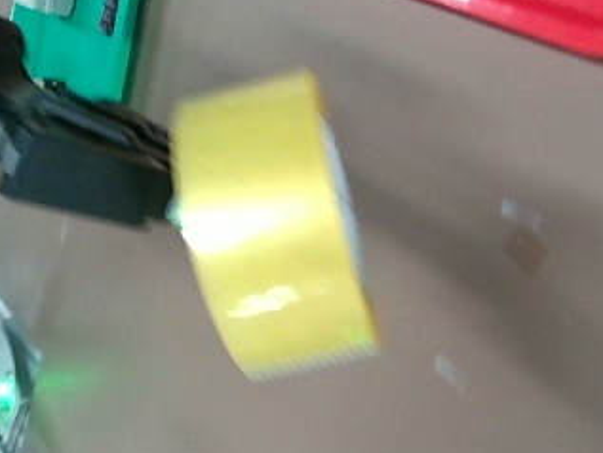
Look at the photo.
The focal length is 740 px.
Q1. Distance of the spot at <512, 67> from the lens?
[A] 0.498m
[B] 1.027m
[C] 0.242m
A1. A

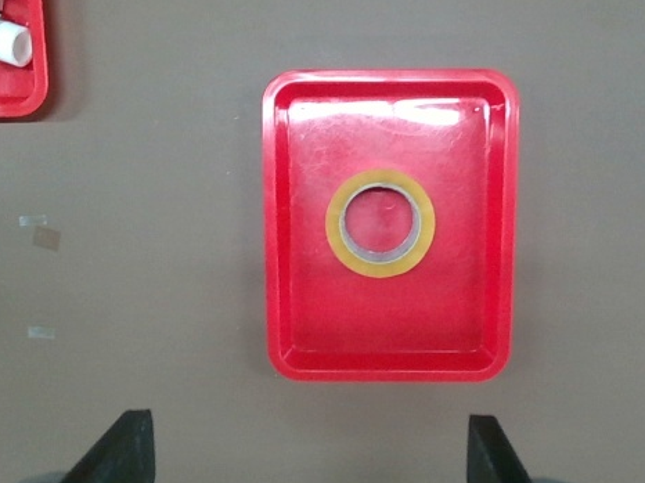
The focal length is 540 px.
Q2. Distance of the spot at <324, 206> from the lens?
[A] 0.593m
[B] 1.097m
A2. A

